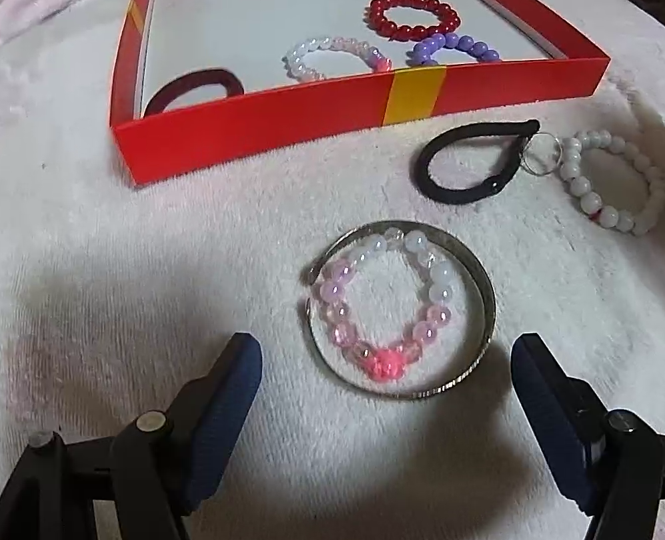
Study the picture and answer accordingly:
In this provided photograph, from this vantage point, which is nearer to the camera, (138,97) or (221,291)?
(221,291)

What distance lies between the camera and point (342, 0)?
0.779 ft

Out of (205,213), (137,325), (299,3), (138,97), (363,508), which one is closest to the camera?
(363,508)

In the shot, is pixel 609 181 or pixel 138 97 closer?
pixel 609 181

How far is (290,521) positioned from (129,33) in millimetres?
243

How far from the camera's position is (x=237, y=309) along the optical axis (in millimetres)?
132

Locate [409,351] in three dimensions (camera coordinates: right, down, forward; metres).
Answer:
(0.023, 0.025, 0.121)

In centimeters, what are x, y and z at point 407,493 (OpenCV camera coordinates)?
(1.9, 6.4, 10.3)

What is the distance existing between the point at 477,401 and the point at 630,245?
0.100m

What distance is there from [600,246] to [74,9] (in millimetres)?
482

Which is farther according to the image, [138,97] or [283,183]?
[138,97]

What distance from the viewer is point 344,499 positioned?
0.336 ft

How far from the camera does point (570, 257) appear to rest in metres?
0.139

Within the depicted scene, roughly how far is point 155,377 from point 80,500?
5.7 cm

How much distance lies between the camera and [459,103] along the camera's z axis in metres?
0.172

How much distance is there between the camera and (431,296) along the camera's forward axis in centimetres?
13.0

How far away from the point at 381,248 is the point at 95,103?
0.186 meters

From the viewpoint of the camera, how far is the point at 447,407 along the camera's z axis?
115mm

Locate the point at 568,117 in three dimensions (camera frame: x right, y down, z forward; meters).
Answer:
(0.127, -0.082, 0.184)

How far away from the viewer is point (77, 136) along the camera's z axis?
0.180 metres

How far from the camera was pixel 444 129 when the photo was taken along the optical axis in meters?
0.172

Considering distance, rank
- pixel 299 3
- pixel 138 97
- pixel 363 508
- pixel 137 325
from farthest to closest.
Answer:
1. pixel 299 3
2. pixel 138 97
3. pixel 137 325
4. pixel 363 508

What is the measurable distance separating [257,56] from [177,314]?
0.146m
